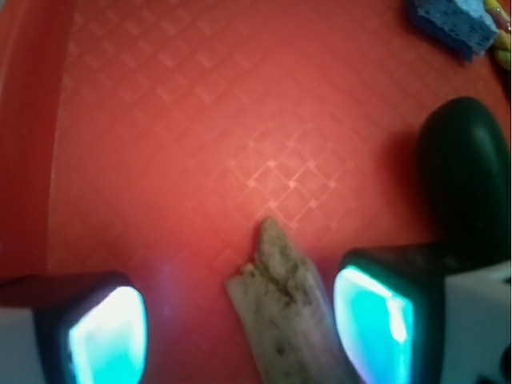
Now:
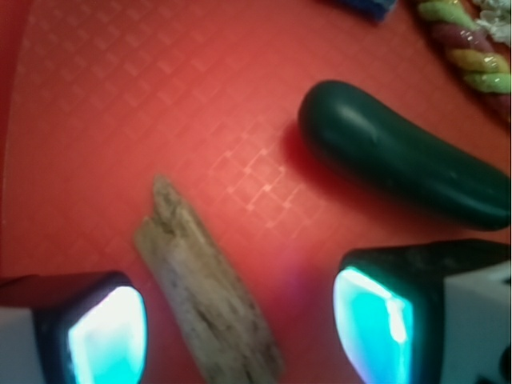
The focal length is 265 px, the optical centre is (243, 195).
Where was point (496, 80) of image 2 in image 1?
out of view
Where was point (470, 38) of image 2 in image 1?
out of view
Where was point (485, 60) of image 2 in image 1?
out of view
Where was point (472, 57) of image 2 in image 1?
out of view
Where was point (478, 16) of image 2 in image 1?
out of view
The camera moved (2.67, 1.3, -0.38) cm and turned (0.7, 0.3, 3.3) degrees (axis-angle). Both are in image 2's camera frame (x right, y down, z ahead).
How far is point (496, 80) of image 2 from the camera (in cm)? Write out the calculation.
In image 1: out of view, so can't triangulate
Estimated depth ≈ 8.7 cm
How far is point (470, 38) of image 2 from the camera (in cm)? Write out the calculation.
In image 1: out of view, so can't triangulate
Estimated depth ≈ 8.8 cm
